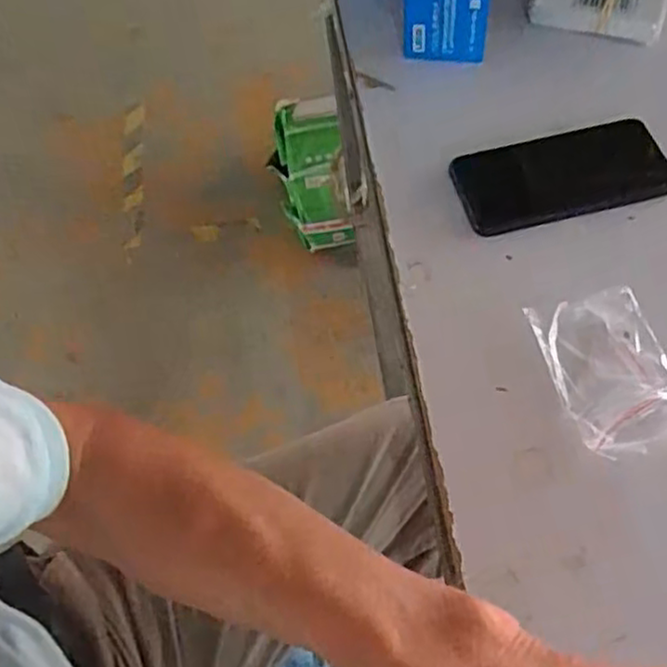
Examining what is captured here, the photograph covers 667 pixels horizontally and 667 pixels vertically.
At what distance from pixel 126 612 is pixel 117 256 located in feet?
4.85

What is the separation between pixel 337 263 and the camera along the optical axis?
60.85 inches

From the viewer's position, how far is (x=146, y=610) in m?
0.53

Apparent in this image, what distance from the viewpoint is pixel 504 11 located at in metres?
0.64

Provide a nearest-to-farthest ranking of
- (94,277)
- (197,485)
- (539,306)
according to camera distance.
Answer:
(197,485), (539,306), (94,277)

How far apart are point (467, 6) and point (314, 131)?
0.94 metres

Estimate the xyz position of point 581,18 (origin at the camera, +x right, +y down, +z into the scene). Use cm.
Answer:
(22.0, -28.0, 62.9)

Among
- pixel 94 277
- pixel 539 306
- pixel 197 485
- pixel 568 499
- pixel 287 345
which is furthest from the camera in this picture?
pixel 94 277

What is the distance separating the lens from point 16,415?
322 mm

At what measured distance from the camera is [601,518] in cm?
42.5

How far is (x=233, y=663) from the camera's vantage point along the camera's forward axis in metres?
0.53

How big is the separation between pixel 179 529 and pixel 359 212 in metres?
1.12

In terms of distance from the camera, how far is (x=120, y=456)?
0.34 meters

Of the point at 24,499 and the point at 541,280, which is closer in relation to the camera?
the point at 24,499

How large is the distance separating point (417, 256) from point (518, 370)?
0.12 metres

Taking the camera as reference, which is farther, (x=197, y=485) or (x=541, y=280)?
(x=541, y=280)

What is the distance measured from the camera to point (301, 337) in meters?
1.62

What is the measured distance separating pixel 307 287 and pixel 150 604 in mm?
1128

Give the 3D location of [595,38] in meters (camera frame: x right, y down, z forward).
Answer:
(0.232, -0.262, 0.626)

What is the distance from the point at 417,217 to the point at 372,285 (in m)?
1.00

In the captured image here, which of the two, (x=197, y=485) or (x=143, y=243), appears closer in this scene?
(x=197, y=485)

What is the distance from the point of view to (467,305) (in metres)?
0.49

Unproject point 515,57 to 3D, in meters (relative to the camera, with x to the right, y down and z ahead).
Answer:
(0.163, -0.248, 0.637)
